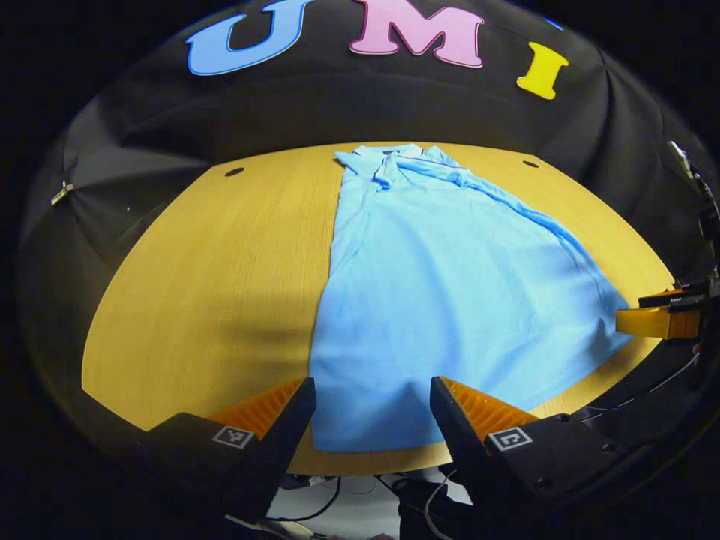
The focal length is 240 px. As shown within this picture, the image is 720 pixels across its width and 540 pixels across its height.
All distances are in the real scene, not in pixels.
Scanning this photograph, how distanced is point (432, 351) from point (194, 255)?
0.324 metres

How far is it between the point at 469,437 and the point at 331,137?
28.19 inches

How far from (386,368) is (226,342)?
5.58 inches

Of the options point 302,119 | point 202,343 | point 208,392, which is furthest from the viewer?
point 302,119

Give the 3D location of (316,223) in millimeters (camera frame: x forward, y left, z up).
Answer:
(303, 56, 68)

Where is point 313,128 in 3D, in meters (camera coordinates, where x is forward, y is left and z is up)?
(0.538, 0.134, 0.434)

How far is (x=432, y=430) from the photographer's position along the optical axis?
125mm

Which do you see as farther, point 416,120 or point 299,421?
point 416,120

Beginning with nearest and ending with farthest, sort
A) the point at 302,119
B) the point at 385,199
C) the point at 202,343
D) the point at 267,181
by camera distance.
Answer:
the point at 202,343 < the point at 385,199 < the point at 267,181 < the point at 302,119

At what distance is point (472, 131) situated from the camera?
54.6 centimetres

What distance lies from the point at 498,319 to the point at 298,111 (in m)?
0.660

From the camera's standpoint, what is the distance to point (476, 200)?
33.8 centimetres

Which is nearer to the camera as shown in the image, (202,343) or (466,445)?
(466,445)

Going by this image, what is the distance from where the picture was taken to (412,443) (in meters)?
0.119

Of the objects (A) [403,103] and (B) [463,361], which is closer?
(B) [463,361]

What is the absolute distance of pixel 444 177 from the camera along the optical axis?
40.0 cm

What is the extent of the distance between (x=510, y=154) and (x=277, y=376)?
2.785ft

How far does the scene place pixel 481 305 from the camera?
0.655 feet

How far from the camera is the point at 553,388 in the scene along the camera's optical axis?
0.128m

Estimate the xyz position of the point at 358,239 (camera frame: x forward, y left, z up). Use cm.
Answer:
(27.0, 0.2, 3.9)

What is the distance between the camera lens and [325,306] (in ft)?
0.679

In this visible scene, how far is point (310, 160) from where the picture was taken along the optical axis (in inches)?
19.41

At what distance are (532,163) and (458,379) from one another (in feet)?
2.510
